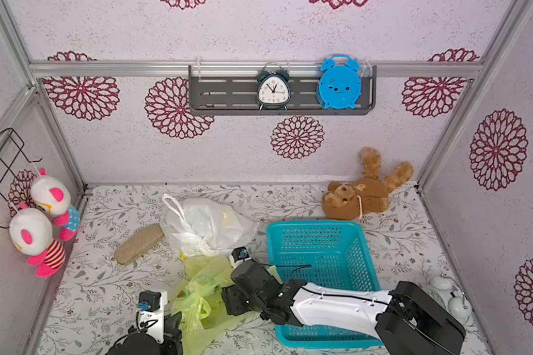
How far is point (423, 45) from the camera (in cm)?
92.6
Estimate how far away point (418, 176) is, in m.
1.256
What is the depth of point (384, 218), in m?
1.148
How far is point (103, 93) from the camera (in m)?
1.019
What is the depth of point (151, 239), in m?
1.059
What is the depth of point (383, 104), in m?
1.059
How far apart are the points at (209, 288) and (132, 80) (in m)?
0.617
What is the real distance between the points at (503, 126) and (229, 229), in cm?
75.6
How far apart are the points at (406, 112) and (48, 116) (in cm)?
105.0
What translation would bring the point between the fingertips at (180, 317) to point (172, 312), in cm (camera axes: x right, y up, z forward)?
-1.2, 1.6, -2.3
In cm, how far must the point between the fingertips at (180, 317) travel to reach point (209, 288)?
8.3
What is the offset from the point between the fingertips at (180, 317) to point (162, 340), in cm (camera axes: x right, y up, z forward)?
-1.7, -1.4, -10.2
